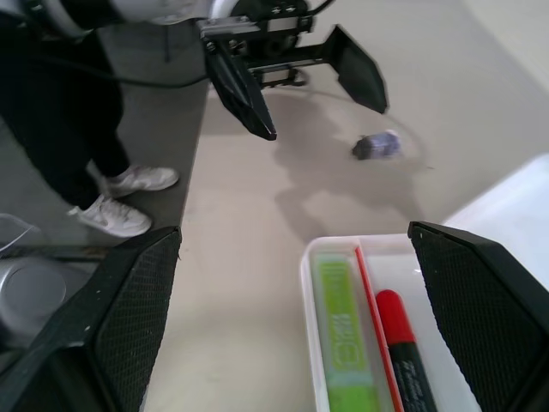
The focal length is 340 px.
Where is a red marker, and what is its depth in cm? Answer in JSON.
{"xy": [413, 382], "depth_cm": 16.7}
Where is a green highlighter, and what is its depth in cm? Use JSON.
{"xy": [349, 379], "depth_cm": 16.9}
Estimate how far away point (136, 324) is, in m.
0.068
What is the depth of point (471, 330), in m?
0.072
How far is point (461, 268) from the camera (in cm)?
7.7
